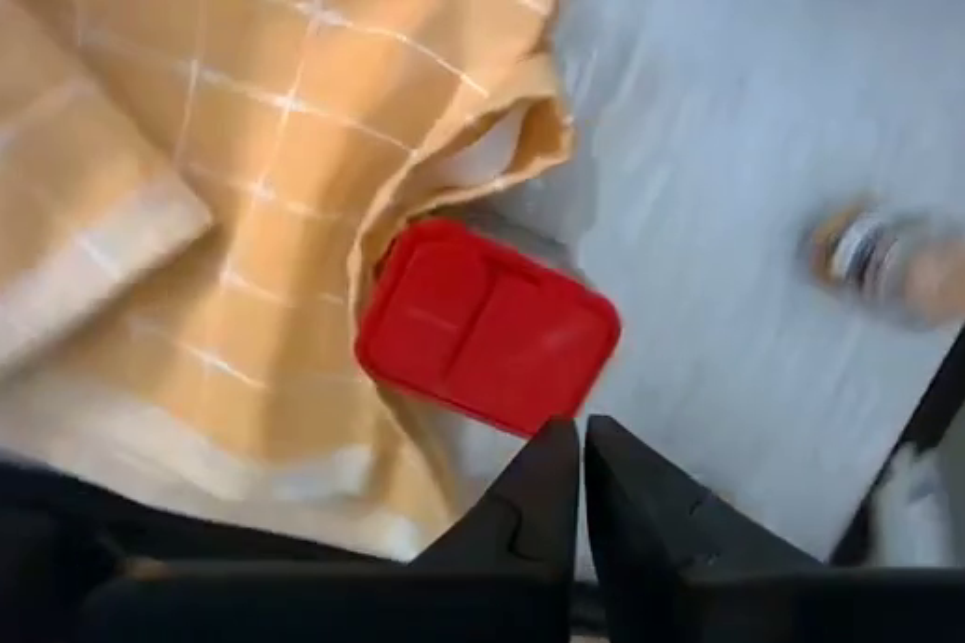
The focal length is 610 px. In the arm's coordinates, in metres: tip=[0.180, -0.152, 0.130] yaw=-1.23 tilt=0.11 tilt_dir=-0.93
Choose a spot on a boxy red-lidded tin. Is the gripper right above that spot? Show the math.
Boxy red-lidded tin: at (490, 334)
Where the gripper would land: (548, 353)
Gap right in the image ≈ -0.014 m
Gap up in the image ≈ 0.006 m
Image right, in the arm's axes = (cos(yaw), sin(yaw)) = (cos(-1.23), sin(-1.23)) = (0.334, -0.942)
Image up, in the arm's axes = (-sin(yaw), cos(yaw)) = (0.942, 0.334)
Move = gap right · image right + gap up · image up = -0.014 · (0.334, -0.942) + 0.006 · (0.942, 0.334) = (0.001, 0.015) m
Target = tip + move = (0.180, -0.152) + (0.001, 0.015) = (0.181, -0.137) m
Distance to move = √(0.001² + 0.015²) = 0.015 m
Lined up (within 0.02 m)? 0.015 < 0.02, so yes
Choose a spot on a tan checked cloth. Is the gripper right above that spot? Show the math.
Tan checked cloth: at (203, 403)
Where the gripper would land: (548, 353)
Gap right in the image ≈ -0.115 m
Gap up in the image ≈ -0.035 m
Image right, in the arm's axes = (cos(yaw), sin(yaw)) = (cos(-1.23), sin(-1.23)) = (0.334, -0.942)
Image up, in the arm's axes = (-sin(yaw), cos(yaw)) = (0.942, 0.334)
Move = gap right · image right + gap up · image up = -0.115 · (0.334, -0.942) + (-0.035) · (0.942, 0.334) = (-0.071, 0.097) m
Target = tip + move = (0.180, -0.152) + (-0.071, 0.097) = (0.109, -0.055) m
Distance to move = √((-0.071)² + 0.097²) = 0.120 m
Lined up (within 0.02 m)? 0.120 ≥ 0.02, so no
